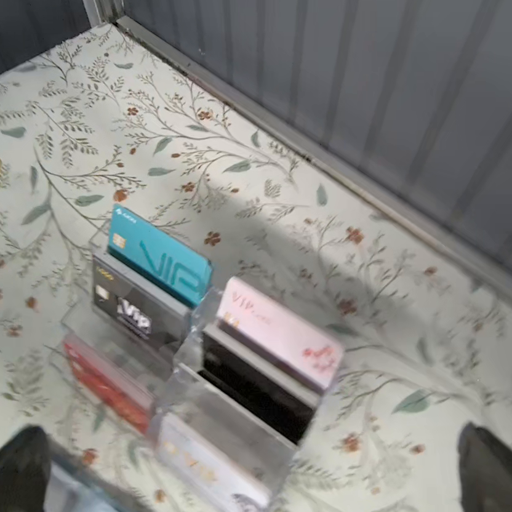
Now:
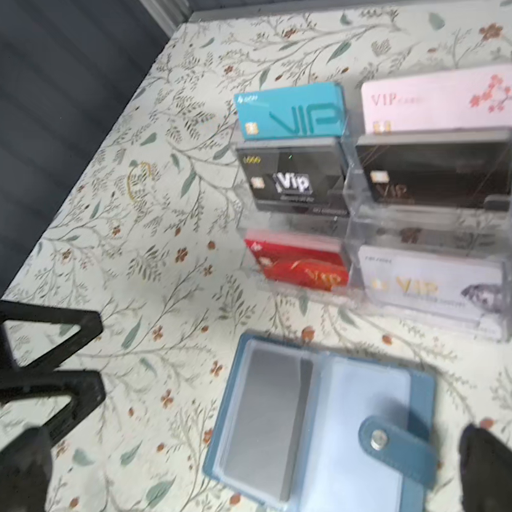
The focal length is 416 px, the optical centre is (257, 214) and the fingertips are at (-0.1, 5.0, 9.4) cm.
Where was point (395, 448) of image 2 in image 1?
out of view
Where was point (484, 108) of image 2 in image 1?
[311, 362]
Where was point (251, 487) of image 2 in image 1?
out of view
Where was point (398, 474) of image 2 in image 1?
out of view
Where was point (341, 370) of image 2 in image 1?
out of view
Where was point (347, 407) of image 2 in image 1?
out of view
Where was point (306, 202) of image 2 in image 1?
[139, 335]
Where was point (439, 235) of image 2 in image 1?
[238, 437]
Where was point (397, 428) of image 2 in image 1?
out of view
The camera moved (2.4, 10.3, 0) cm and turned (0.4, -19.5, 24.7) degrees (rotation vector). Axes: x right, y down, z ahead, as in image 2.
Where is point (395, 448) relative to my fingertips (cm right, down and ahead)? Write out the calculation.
Same point in image 1: out of view, so can't triangulate
Estimated depth ≈ 24.3 cm
Right of the camera ≈ 8.1 cm
Down from the camera ≈ 12.8 cm
From the fingertips = (right, down, depth) − fingertips = (8.1, 12.8, 24.3) − (-0.1, 5.0, 9.4) = (8.2, 7.8, 14.9) cm
Between the fingers? no
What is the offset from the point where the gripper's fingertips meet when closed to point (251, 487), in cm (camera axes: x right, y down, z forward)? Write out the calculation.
Same point in image 1: out of view, so can't triangulate
Estimated depth ≈ 28.6 cm
Right of the camera ≈ -0.4 cm
Down from the camera ≈ 17.6 cm
From the fingertips = (right, down, depth) − fingertips = (-0.4, 17.6, 28.6) − (-0.1, 5.0, 9.4) = (-0.3, 12.6, 19.2) cm
Between the fingers? no
